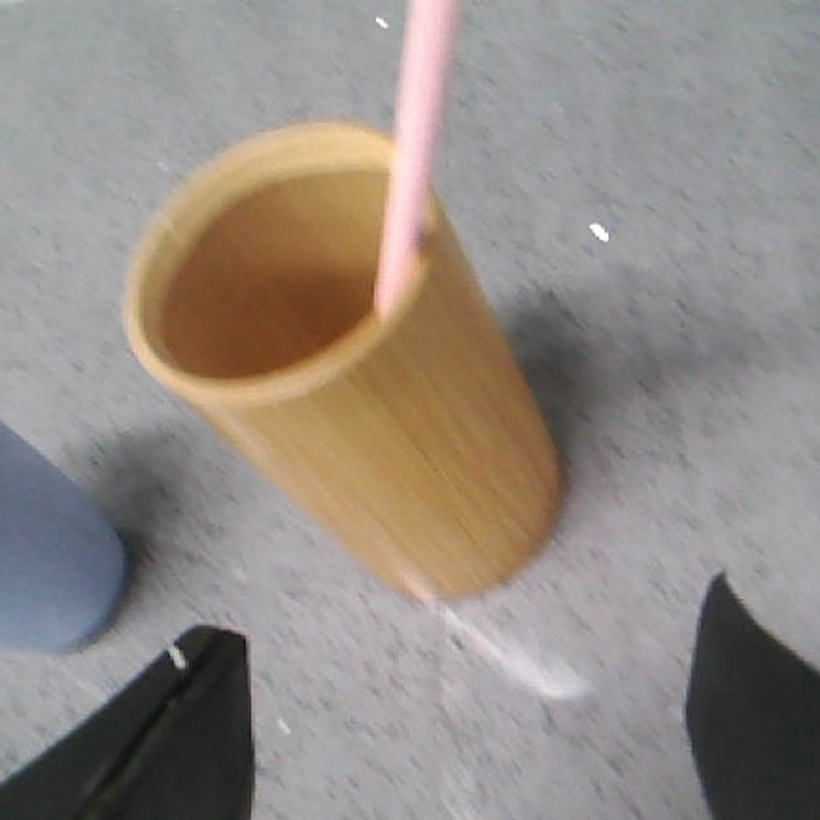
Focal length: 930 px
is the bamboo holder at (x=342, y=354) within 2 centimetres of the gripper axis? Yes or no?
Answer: no
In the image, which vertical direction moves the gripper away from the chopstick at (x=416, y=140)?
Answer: down
